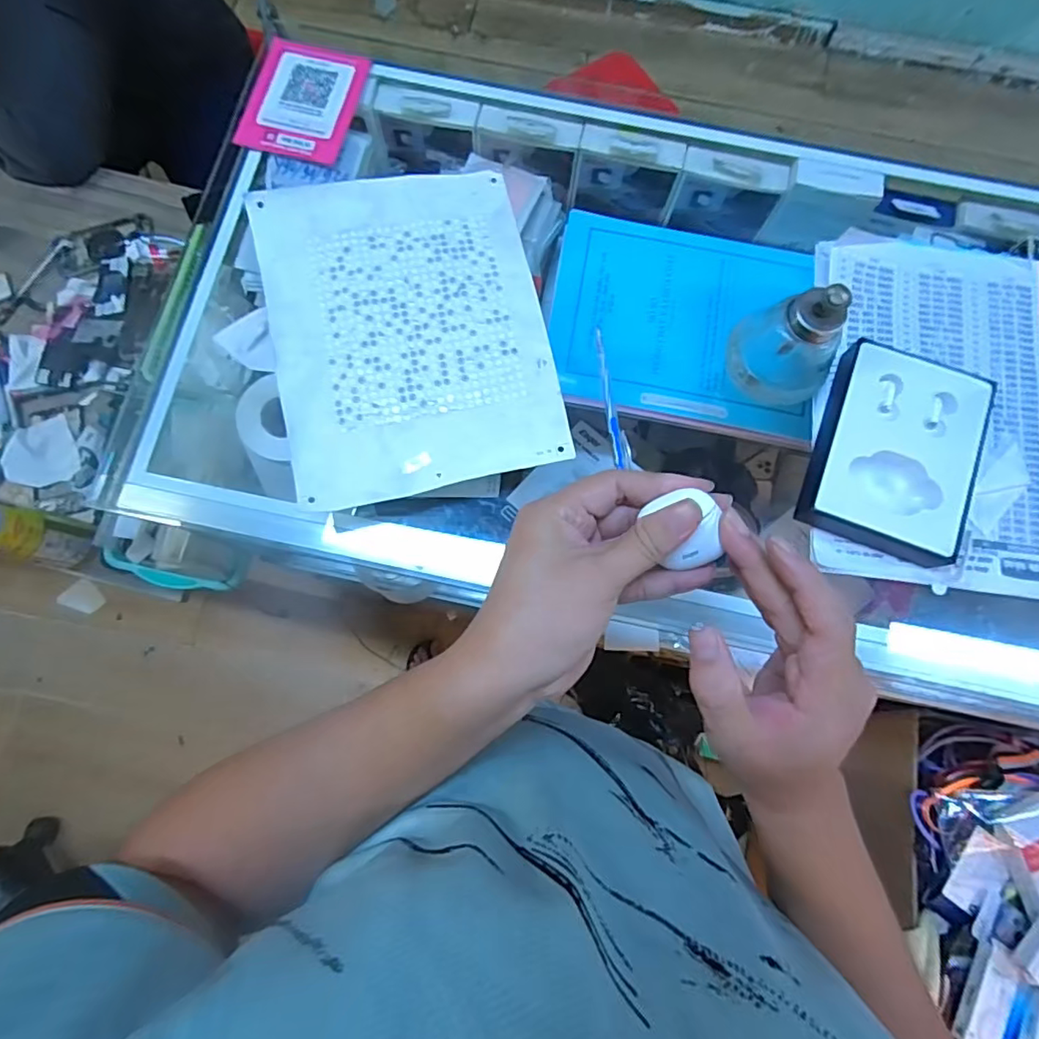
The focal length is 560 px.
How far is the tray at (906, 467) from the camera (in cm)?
44.7
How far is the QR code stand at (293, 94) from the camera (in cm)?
52.6
